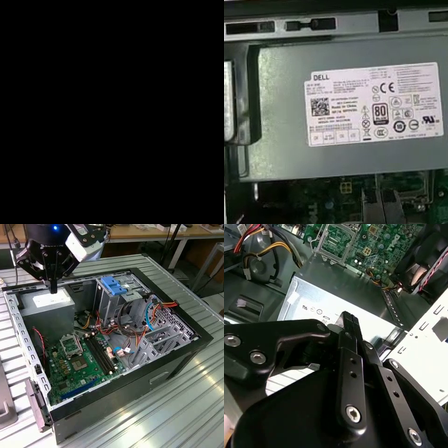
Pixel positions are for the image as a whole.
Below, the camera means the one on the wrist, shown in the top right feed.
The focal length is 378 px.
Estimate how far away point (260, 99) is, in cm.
21.4
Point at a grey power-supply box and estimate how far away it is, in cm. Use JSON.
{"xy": [361, 108], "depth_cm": 21.5}
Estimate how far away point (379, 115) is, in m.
0.215
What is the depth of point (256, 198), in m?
0.307
